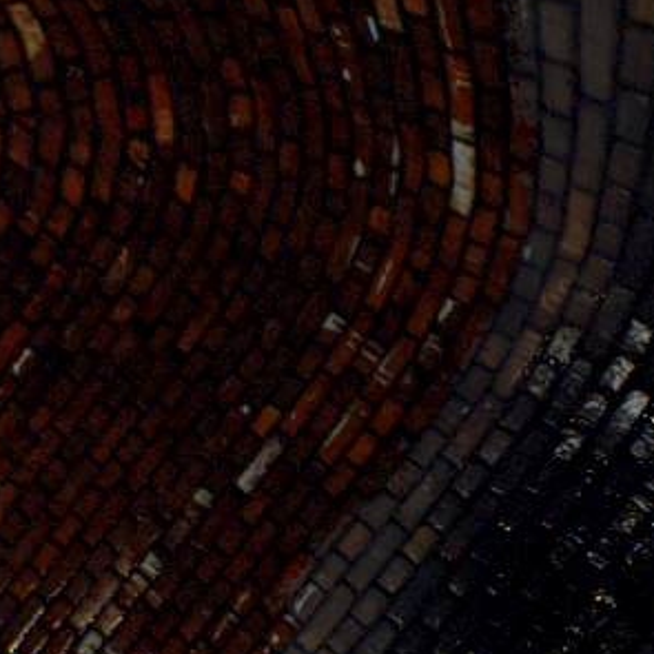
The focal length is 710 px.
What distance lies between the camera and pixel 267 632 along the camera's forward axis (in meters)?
2.33

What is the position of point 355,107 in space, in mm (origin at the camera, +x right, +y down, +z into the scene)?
(82, -636, 2349)

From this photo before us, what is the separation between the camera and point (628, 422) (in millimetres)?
2189

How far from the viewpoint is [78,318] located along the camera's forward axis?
2.86 meters

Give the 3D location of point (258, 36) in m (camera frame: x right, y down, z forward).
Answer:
(-0.21, -0.83, 2.34)

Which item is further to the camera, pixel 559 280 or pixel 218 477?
pixel 218 477

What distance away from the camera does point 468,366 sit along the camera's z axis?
2.47 meters

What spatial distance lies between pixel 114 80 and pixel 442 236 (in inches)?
49.7

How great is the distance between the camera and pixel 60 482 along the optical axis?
2.71 meters

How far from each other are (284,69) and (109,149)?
80 centimetres

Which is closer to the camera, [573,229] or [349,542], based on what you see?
[573,229]

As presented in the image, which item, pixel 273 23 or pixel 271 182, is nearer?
pixel 273 23

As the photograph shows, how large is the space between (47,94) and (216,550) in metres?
1.74

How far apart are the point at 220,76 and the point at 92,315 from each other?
1011 mm

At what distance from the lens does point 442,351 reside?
8.25ft

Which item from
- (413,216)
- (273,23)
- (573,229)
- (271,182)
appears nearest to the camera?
(573,229)

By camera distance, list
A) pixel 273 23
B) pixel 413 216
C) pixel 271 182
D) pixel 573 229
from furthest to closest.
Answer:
pixel 271 182
pixel 413 216
pixel 273 23
pixel 573 229

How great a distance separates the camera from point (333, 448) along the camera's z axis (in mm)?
2543

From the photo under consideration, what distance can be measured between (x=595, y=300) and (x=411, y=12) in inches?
36.7

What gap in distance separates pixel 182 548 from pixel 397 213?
142 centimetres

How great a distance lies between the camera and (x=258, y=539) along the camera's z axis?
2477mm

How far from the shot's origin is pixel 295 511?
248 cm

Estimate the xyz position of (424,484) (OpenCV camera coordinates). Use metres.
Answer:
(0.34, 0.55, 2.40)
